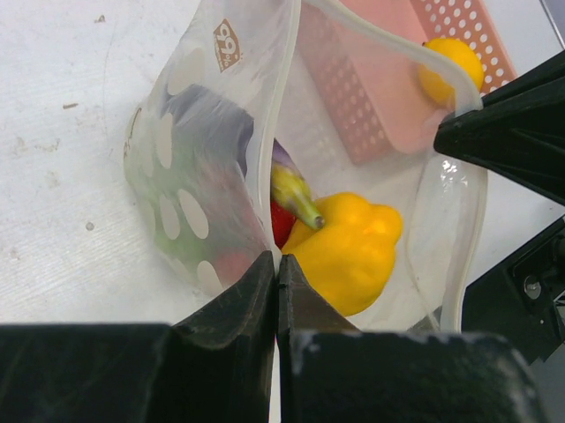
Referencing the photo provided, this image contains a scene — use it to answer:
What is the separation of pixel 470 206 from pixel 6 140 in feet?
1.16

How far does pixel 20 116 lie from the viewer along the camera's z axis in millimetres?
327

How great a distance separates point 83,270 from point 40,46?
0.20 meters

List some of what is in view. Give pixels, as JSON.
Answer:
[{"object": "zip-top bag", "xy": [186, 203]}]

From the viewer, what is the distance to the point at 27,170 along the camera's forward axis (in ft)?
1.06

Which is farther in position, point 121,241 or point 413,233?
point 121,241

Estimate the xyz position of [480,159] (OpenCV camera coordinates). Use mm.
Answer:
(94, -24, 178)

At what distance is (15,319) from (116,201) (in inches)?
4.73

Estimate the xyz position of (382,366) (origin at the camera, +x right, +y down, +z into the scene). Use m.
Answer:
(0.008, 0.013, 0.030)

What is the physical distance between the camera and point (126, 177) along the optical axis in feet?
1.11

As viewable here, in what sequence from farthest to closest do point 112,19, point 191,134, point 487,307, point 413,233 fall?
point 487,307, point 112,19, point 413,233, point 191,134

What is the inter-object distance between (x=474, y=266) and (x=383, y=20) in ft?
1.09

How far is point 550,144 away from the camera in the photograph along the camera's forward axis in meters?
0.16

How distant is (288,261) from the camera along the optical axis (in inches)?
5.15

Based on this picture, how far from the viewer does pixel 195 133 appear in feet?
0.57

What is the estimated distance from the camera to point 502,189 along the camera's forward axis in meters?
0.51

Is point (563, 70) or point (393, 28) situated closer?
point (563, 70)

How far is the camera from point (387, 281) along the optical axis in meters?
0.21
